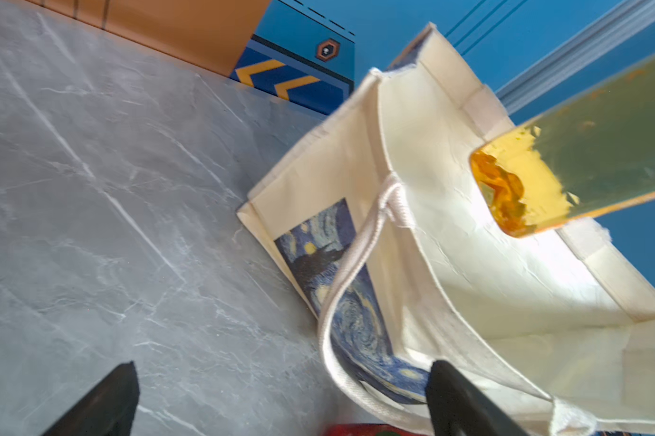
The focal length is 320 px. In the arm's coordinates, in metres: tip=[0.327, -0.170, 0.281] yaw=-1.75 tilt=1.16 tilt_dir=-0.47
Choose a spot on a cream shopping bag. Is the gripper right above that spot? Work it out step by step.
Cream shopping bag: at (566, 361)
Spot straight below the gripper: (114, 415)
Error right in the image ≈ 0.366 m
Error up in the image ≈ 0.043 m
Image right, in the arm's axes = (cos(yaw), sin(yaw)) = (cos(-1.75), sin(-1.75)) = (-0.178, -0.984)
Image up, in the arm's axes = (-sin(yaw), cos(yaw)) = (0.984, -0.178)
Move = error right * image right + error up * image up = 0.366 * (-0.178, -0.984) + 0.043 * (0.984, -0.178) = (-0.023, -0.368) m
Target = tip + move = (0.327, -0.170) + (-0.023, -0.368) = (0.304, -0.538) m
Length of the move = sqrt((-0.023)^2 + (-0.368)^2) = 0.369 m
Lined up (within 0.02 m)? 0.369 >= 0.02, so no
